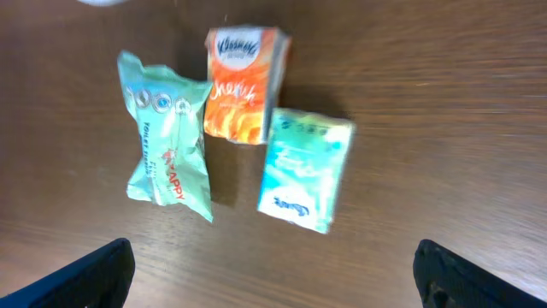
How far across, left or right, is the mint-green pouch located at column 164, row 97 from the jaws in cm? Round it. Use signs: + is right. -8
Does the TCP fall short of the mint-green pouch located at column 164, row 97 after 10cm along its heading? True or false? true
Looking at this wrist-camera photo, should the end effector go up or down to be pointed right at the orange-and-white crinkly snack packet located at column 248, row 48? up
How far does the arm still need to advance before the fingertips are even with the orange-and-white crinkly snack packet in cm? Round it. 12
Lateral offset direction of the orange-and-white crinkly snack packet relative to the TCP: left or right? left
